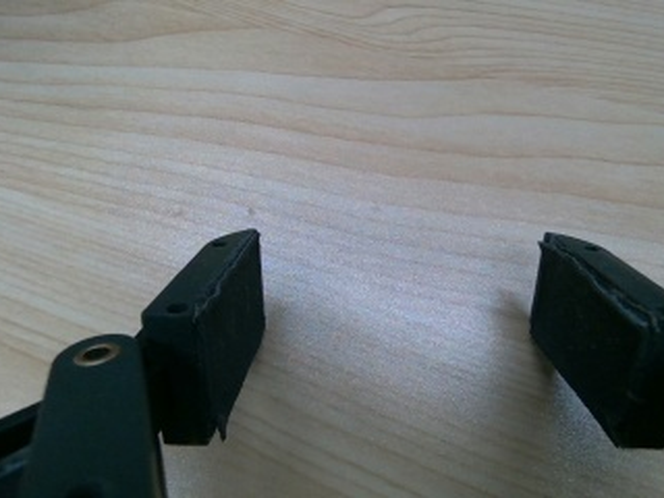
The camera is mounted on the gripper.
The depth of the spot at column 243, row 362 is 80 millimetres.
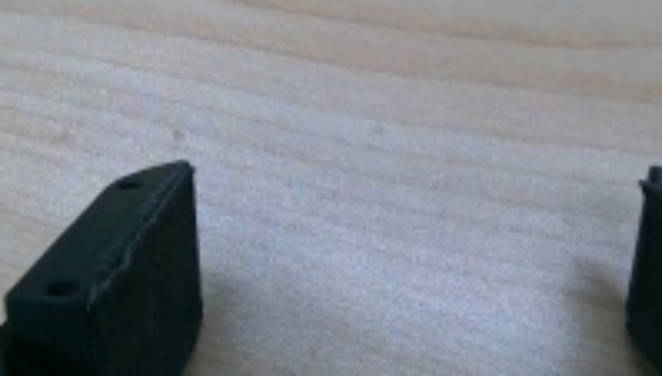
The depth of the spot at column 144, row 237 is 72 millimetres.
